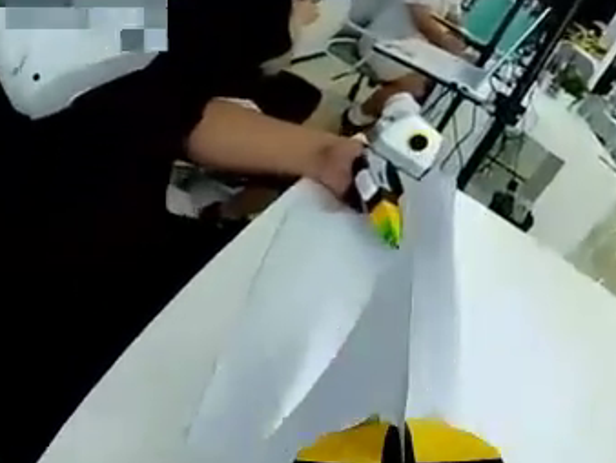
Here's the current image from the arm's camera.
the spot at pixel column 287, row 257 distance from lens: 0.42 m
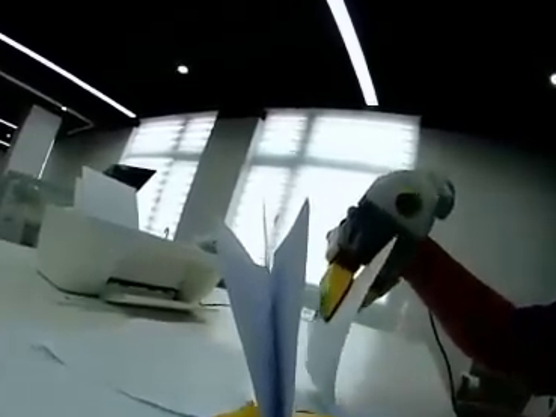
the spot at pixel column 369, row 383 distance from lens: 0.49 m
